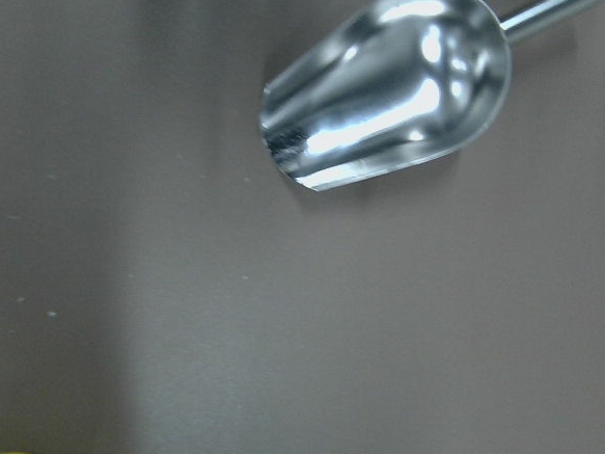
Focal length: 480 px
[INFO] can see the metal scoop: Y
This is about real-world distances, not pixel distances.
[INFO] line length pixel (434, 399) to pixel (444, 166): 166 millimetres
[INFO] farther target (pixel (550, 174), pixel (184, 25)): Pixel (550, 174)
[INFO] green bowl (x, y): Not in view
